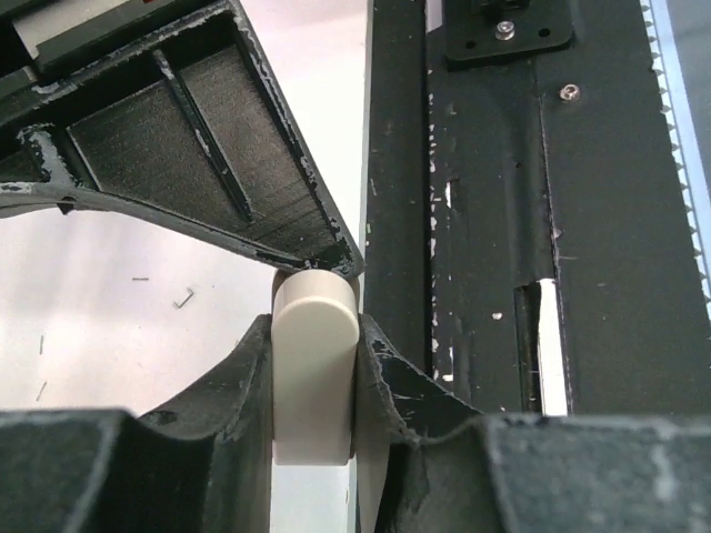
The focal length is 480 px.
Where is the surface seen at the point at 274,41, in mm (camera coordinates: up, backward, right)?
(160, -339, -58)

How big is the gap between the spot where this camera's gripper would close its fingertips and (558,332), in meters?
0.133

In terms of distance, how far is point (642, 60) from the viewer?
10.32 inches

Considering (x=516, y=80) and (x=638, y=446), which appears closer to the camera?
(x=638, y=446)

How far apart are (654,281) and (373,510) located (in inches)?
7.70

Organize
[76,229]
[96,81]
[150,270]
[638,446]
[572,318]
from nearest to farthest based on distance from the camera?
[638,446], [96,81], [572,318], [150,270], [76,229]

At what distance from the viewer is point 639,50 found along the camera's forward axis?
0.265m

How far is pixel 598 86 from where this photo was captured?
10.34 inches

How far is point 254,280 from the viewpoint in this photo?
0.278 meters

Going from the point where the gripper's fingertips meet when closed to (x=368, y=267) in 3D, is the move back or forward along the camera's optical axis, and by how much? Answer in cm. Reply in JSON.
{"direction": "forward", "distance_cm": 11.7}

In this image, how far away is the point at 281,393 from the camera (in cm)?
12.0

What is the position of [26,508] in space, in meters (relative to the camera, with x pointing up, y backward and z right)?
(-0.015, -0.029, -0.021)

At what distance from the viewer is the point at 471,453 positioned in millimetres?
41

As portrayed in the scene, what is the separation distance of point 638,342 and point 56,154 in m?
0.233

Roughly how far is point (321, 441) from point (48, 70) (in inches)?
4.40

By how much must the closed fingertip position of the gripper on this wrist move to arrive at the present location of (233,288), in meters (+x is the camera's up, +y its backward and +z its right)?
(0.006, -0.130, -0.060)

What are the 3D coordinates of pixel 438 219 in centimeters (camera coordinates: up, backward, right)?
(2.5, -26.2, 4.4)

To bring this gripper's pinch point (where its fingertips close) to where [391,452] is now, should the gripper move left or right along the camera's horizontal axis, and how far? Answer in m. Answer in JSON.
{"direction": "right", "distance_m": 0.017}

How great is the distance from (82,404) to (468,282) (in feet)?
0.775

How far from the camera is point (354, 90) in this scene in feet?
1.010

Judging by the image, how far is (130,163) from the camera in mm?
126

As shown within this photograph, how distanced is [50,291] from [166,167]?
0.245 meters

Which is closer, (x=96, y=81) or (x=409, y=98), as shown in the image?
(x=96, y=81)

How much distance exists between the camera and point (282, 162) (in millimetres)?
135

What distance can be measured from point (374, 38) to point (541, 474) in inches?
13.12

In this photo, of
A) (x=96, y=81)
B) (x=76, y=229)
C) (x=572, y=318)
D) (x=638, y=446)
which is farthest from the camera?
(x=76, y=229)
